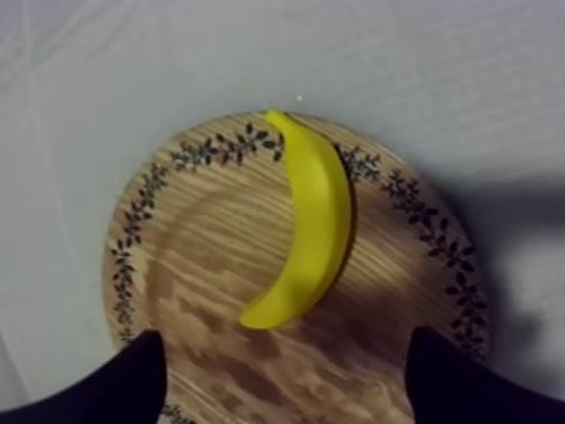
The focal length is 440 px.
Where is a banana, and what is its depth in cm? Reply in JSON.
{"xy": [320, 192], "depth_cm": 25.9}
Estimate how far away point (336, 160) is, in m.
0.263
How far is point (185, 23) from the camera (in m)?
0.310
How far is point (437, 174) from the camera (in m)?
0.264
